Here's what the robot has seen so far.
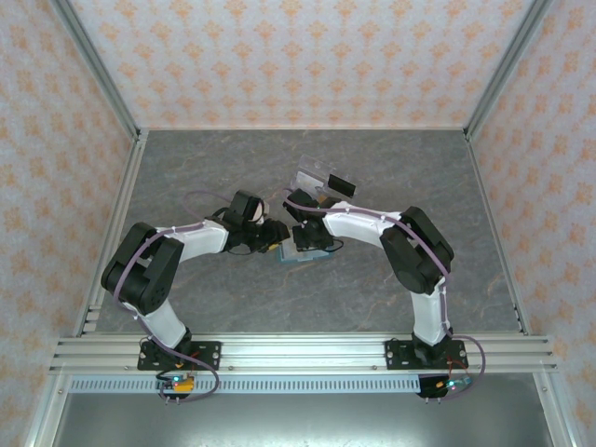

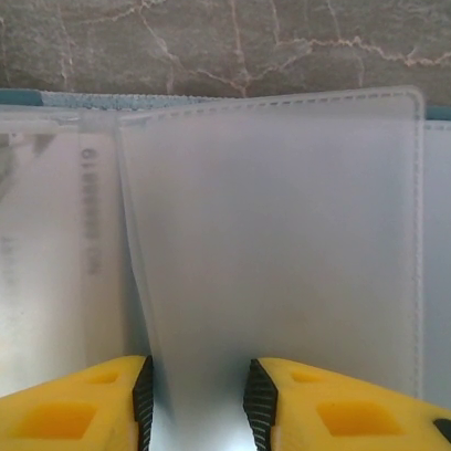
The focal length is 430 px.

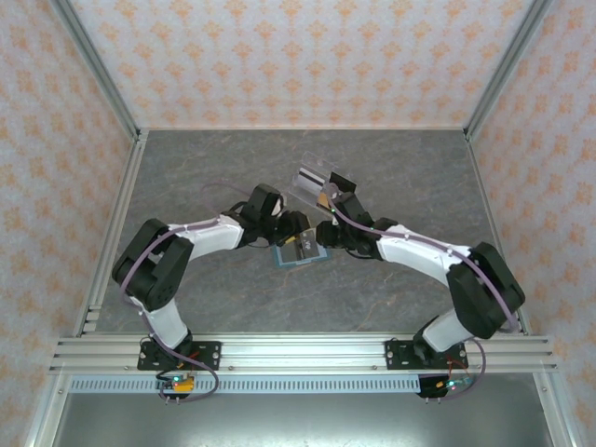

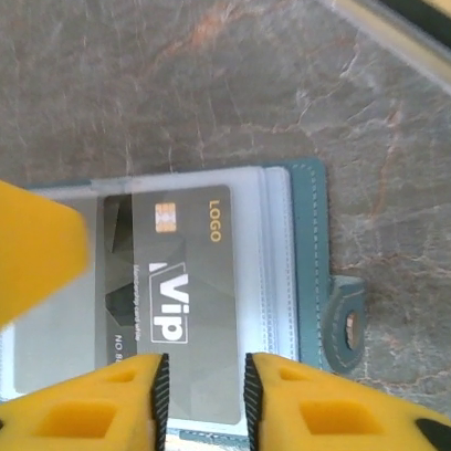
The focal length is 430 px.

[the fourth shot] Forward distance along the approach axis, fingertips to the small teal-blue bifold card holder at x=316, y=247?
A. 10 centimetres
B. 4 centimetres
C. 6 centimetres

C

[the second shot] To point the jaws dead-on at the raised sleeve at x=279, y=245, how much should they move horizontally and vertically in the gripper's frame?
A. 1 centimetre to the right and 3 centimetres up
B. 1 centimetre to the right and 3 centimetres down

A

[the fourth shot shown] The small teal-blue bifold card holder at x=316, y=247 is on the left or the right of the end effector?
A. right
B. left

A

